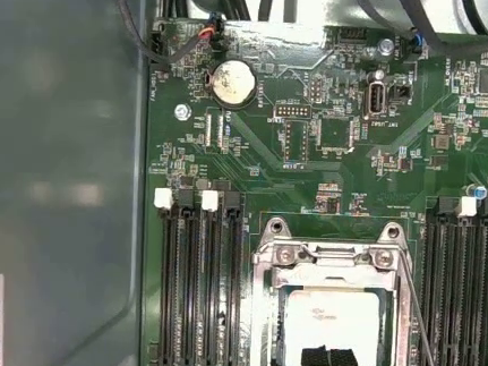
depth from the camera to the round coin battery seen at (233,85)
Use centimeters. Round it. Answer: about 21 centimeters
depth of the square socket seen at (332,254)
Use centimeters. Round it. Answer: about 21 centimeters
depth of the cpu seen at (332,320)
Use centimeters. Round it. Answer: about 21 centimeters
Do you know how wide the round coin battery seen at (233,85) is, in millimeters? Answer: about 23 millimeters
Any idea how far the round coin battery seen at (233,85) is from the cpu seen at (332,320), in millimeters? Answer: about 120 millimeters
